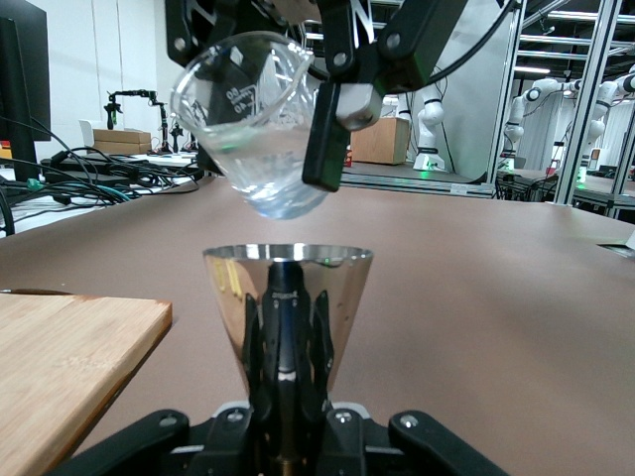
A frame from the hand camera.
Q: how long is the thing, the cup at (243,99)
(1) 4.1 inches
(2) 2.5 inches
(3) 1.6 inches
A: 1
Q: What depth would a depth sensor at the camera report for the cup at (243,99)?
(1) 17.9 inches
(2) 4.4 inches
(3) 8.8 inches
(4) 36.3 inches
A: 3
